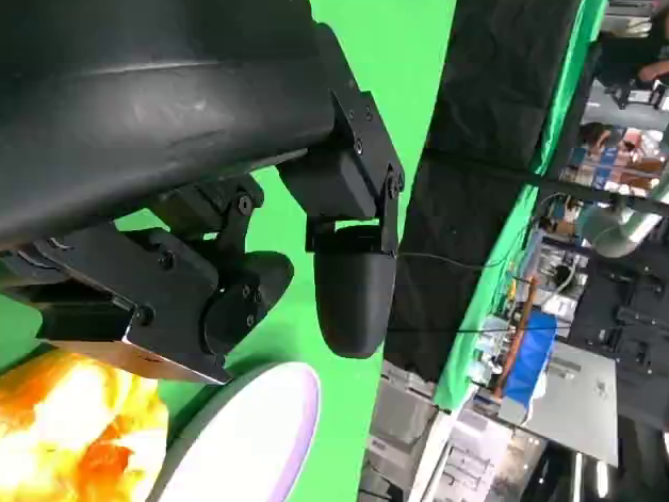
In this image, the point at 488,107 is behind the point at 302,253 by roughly 51.4 cm.
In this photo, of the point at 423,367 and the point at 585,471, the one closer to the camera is the point at 423,367.
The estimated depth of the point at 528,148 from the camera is 81.9 cm.
